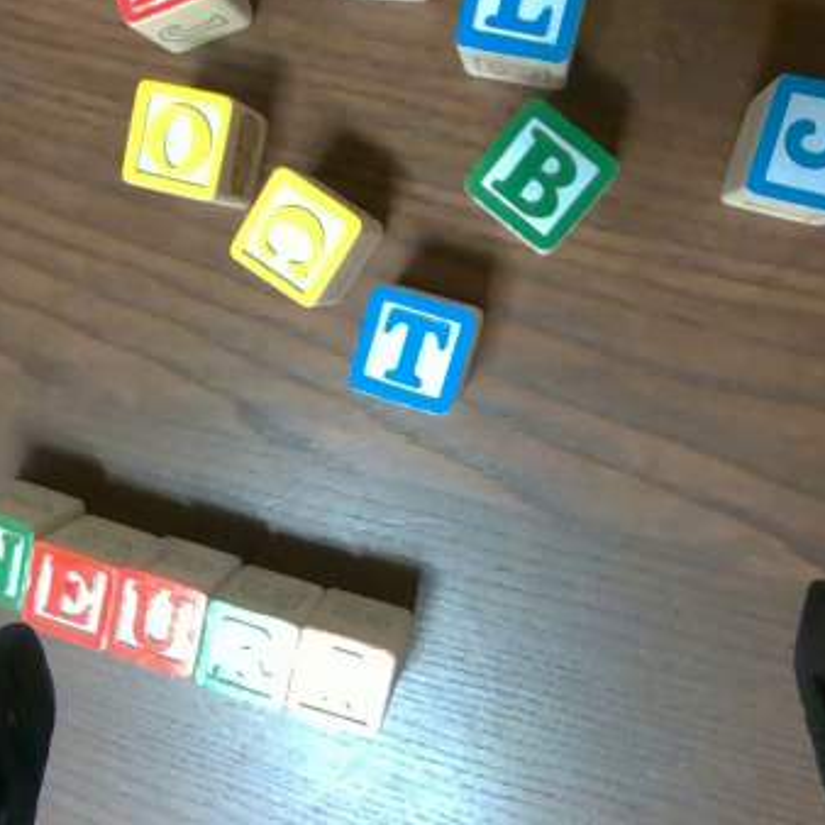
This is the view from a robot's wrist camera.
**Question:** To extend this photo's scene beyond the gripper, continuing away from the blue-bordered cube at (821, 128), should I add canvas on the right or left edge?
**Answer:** Left

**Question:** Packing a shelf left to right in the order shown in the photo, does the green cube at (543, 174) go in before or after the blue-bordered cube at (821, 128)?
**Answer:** Before

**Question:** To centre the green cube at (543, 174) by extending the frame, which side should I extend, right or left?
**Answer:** Right

